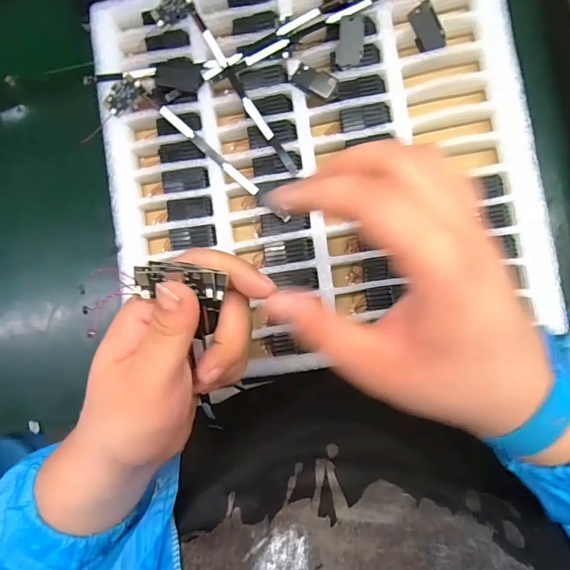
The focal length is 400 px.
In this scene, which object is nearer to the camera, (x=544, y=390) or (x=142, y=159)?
(x=544, y=390)

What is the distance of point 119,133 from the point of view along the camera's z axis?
0.341 m

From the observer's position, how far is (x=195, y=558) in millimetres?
215

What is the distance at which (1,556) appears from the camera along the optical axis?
0.233 meters

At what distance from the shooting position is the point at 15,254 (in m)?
0.635

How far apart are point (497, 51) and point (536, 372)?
0.868 ft

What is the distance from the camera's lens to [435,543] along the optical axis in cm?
20.7

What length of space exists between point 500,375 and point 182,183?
27.5cm

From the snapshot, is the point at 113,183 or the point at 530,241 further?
the point at 113,183

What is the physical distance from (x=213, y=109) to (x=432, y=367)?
0.919 ft

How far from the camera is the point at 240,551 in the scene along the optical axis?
0.717 feet

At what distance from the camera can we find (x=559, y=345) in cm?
18.9

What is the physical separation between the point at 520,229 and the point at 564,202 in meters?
0.147

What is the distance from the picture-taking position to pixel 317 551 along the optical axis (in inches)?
8.21

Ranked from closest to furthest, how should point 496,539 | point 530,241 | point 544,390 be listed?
1. point 544,390
2. point 496,539
3. point 530,241

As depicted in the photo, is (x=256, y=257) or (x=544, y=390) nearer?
(x=544, y=390)

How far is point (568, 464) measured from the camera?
18.5 centimetres

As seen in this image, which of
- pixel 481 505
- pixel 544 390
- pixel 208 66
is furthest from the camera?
pixel 208 66

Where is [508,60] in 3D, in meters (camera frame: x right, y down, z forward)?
(0.172, -0.173, 0.308)

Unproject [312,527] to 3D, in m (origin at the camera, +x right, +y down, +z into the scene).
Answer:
(0.015, 0.132, 0.217)

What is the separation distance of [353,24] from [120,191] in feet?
0.769

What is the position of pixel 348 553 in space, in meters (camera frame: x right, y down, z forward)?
(0.034, 0.143, 0.212)

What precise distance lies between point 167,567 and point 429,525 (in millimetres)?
142
